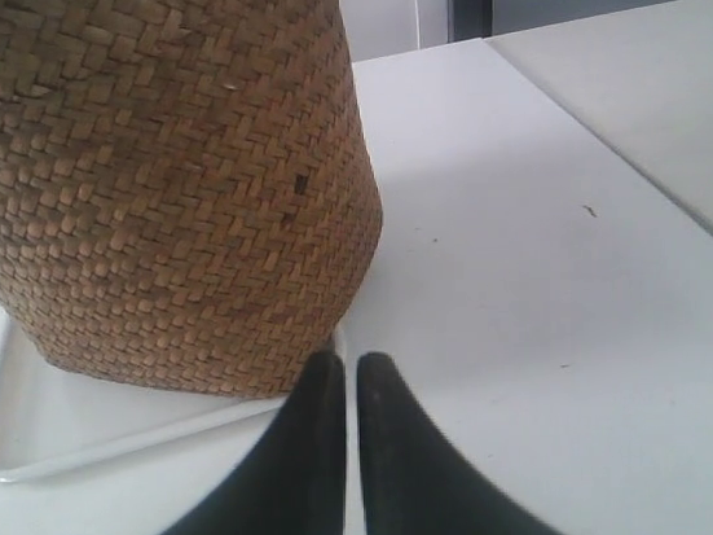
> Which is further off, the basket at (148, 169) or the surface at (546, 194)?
surface at (546, 194)
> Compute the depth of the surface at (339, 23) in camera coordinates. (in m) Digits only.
0.288
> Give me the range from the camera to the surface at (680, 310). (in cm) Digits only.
34.2
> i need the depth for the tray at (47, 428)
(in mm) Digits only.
329
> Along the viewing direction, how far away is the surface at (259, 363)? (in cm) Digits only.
29.3
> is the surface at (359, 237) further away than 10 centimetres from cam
yep
